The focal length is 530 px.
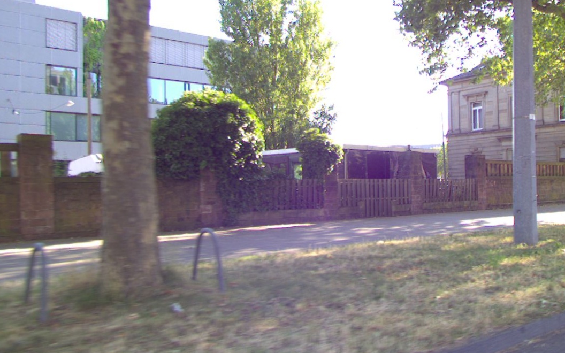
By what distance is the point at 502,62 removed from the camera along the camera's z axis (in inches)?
757

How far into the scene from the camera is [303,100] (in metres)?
30.6

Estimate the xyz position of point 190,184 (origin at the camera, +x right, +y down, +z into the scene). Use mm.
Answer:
(-2685, 237, 15987)

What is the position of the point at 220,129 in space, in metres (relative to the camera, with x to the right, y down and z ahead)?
(-1.85, -1.38, 16.31)

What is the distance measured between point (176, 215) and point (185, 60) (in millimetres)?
40031

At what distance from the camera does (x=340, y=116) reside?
3214 centimetres

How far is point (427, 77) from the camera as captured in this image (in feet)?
68.6

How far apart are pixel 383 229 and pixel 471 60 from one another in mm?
8043

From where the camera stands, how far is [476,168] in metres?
24.2

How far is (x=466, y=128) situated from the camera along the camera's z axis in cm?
4181

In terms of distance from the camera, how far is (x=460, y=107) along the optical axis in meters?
42.3

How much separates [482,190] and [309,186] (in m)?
10.3

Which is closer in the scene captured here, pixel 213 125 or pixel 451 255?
pixel 451 255

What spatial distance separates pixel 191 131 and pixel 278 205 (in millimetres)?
3886

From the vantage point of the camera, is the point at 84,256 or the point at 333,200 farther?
the point at 333,200

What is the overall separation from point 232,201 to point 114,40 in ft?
36.0

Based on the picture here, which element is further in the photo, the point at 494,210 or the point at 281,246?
the point at 494,210

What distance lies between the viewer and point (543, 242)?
11.2 meters

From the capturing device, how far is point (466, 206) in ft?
77.0

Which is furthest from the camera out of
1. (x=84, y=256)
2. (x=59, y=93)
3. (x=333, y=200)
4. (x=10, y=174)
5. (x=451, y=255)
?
(x=59, y=93)

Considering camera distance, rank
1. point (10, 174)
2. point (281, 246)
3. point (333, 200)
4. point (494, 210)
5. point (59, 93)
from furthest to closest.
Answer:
point (59, 93) → point (494, 210) → point (333, 200) → point (10, 174) → point (281, 246)

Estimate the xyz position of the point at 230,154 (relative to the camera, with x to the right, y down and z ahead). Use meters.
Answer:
(-1.52, -0.63, 16.09)

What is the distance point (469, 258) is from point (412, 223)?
824cm
